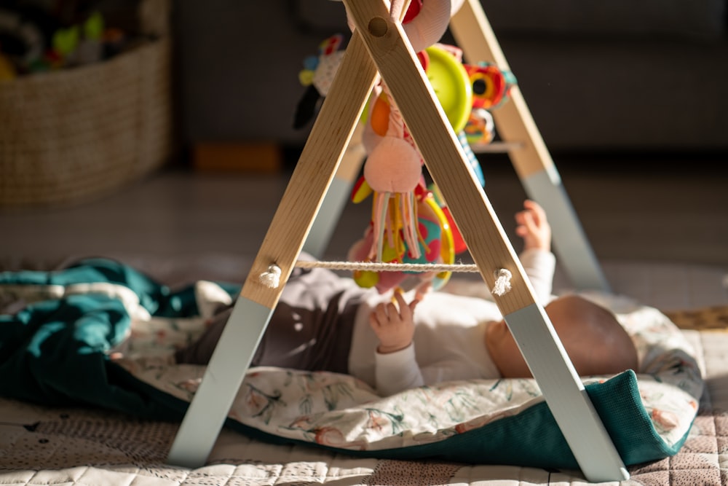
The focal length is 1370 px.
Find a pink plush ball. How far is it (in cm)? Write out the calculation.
Pixel: (393, 166)
Endpoints: (364, 173), (420, 160)
Span in the image = √((420 − 364)² + (173 − 160)²) = 57 px
True span ≈ 6.3 cm
Depth = focal length × true span ÷ span in the image = 1370 × 6.3 ÷ 57 = 151.4 cm
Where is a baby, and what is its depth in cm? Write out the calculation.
Pixel: (423, 328)
Endpoints: (175, 353), (616, 320)
Span in the image = √((616 − 175)² + (353 − 320)²) = 442 px
True span ≈ 55.1 cm
Depth = focal length × true span ÷ span in the image = 1370 × 55.1 ÷ 442 = 170.8 cm
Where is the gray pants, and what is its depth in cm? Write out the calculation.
Pixel: (297, 325)
Endpoints: (177, 361), (357, 307)
Span in the image = √((357 − 177)² + (361 − 307)²) = 188 px
True span ≈ 23.6 cm
Depth = focal length × true span ÷ span in the image = 1370 × 23.6 ÷ 188 = 172.0 cm
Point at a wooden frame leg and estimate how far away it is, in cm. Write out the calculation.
Pixel: (278, 254)
Endpoints: (185, 464), (365, 50)
Span in the image = √((365 − 185)² + (464 − 50)²) = 451 px
True span ≈ 47.6 cm
Depth = focal length × true span ÷ span in the image = 1370 × 47.6 ÷ 451 = 144.6 cm
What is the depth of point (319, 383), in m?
1.64
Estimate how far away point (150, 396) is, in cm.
163.0
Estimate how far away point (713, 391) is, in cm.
168.1
